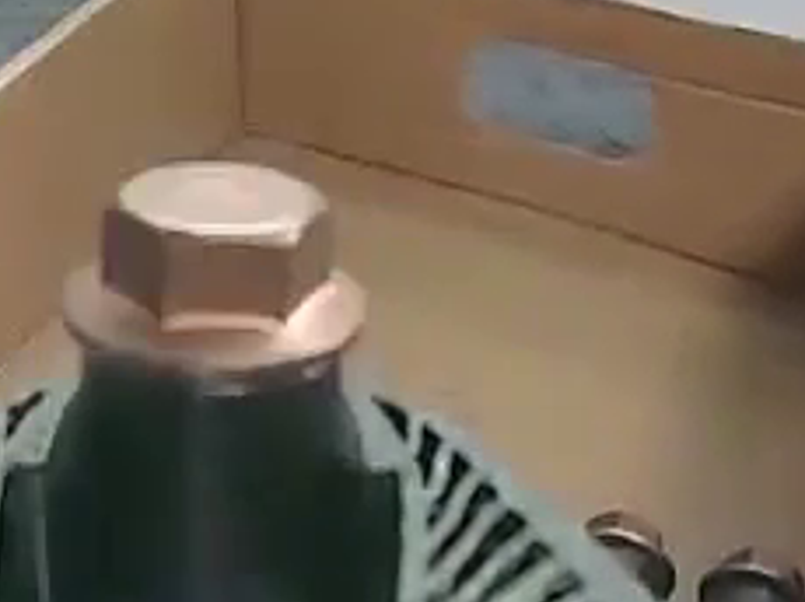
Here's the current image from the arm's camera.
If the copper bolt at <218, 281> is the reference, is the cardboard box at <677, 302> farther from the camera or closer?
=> farther
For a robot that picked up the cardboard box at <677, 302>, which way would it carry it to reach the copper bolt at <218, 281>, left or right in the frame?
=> left
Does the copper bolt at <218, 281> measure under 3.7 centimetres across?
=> yes
